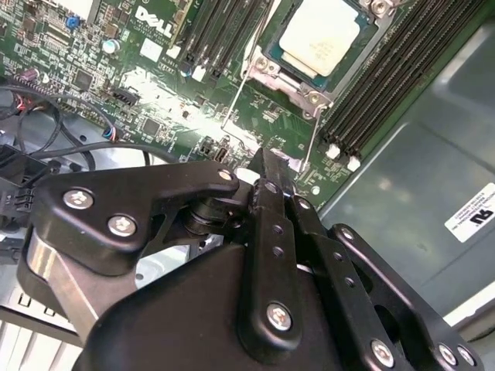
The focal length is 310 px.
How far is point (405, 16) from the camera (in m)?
0.207
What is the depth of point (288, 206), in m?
0.128
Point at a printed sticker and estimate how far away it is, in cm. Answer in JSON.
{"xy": [472, 212], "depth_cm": 15.2}
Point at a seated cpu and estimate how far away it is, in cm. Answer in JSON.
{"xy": [321, 37], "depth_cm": 20.6}
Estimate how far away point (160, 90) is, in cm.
23.3
